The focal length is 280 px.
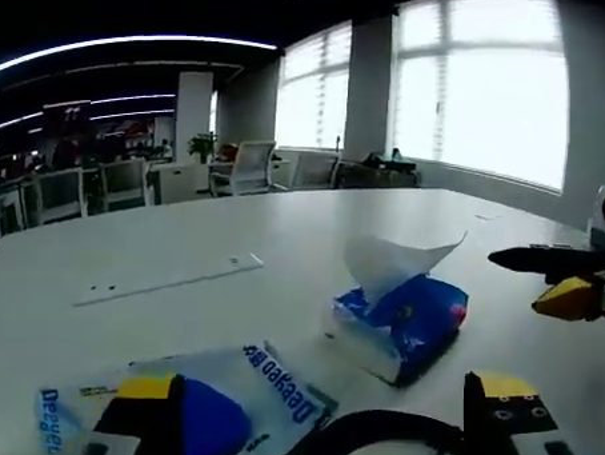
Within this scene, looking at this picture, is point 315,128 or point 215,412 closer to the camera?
point 215,412

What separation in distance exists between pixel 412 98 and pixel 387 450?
2826 millimetres

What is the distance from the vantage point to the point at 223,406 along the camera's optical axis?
15.9 centimetres

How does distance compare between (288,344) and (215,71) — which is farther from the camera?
(215,71)

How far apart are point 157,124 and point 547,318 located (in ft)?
20.196

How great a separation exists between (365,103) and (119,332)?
120.40 inches

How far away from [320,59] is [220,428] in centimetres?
414.0

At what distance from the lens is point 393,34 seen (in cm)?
232.0

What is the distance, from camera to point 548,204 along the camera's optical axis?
1.376 meters

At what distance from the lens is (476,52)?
5.509ft

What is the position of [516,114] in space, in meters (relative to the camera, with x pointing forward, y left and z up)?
(1.524, -1.567, 0.898)

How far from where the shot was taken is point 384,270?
0.218 metres

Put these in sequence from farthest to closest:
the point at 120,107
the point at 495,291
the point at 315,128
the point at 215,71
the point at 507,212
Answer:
1. the point at 215,71
2. the point at 120,107
3. the point at 315,128
4. the point at 507,212
5. the point at 495,291

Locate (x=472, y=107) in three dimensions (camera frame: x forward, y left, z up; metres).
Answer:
(1.854, -1.366, 1.027)

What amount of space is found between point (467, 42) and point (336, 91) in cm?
180.3

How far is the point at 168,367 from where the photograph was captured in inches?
7.32

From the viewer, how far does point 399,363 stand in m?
0.196

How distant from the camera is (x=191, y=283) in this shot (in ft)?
1.191

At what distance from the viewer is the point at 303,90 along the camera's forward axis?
3.819 metres

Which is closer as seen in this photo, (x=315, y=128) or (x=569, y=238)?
(x=569, y=238)

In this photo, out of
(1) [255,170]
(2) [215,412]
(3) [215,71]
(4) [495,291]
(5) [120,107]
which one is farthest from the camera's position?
(3) [215,71]

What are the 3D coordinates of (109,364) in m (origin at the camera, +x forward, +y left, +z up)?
(0.195, 0.186, -0.123)

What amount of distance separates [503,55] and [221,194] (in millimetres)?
2930
